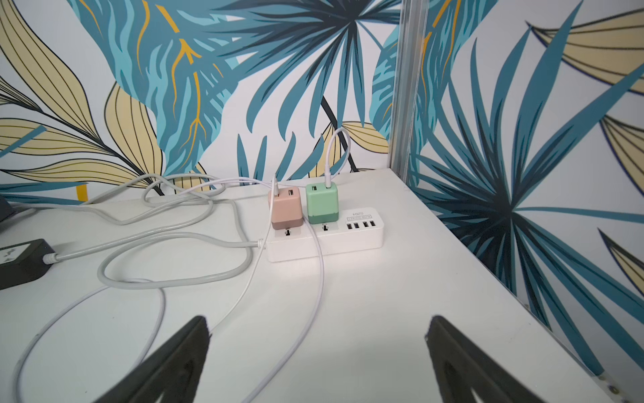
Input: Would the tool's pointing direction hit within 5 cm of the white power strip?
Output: No.
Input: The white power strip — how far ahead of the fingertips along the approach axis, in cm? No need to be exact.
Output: Approximately 18 cm.
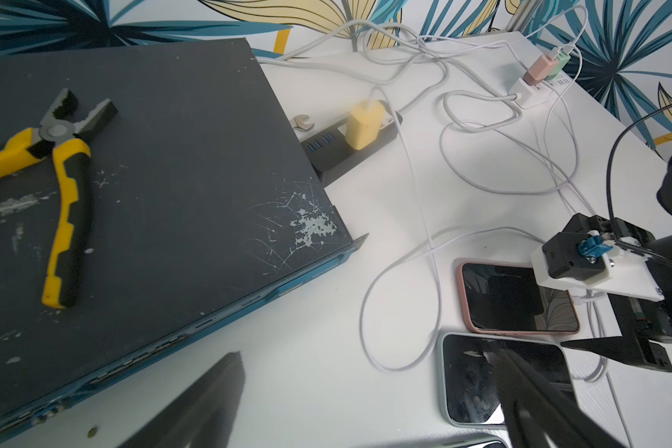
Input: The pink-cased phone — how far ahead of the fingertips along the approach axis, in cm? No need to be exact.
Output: Approximately 13 cm.
